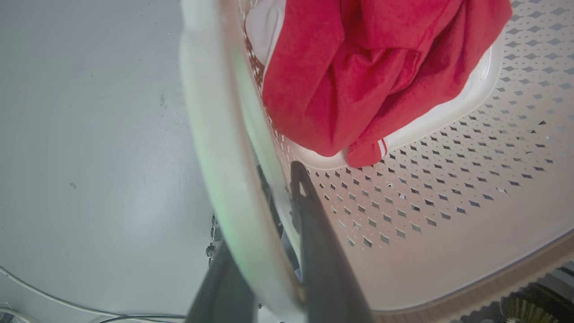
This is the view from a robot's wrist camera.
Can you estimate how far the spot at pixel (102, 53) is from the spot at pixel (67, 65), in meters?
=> 0.066 meters or so.
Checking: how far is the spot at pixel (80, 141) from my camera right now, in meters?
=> I'd say 0.411 meters.
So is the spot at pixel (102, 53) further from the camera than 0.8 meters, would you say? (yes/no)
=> no
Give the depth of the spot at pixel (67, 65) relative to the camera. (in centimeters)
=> Roughly 36.8 centimeters from the viewpoint.
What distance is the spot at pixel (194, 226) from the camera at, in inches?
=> About 19.3 inches.
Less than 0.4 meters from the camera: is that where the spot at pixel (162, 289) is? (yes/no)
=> no
